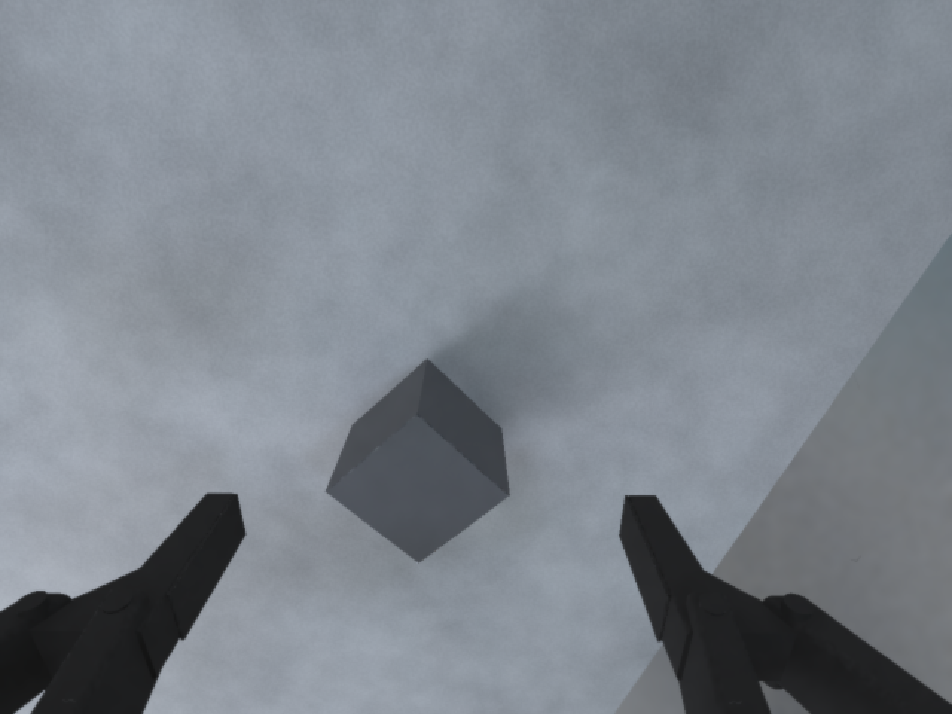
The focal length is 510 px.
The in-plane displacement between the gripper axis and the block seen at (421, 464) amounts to 3 mm left and 6 mm up.
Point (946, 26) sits 125 mm from the camera.
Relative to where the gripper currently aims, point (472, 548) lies 9 mm right and 56 mm down.
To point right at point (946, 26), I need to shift 127 mm right and 110 mm up.
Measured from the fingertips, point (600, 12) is 129 mm away.
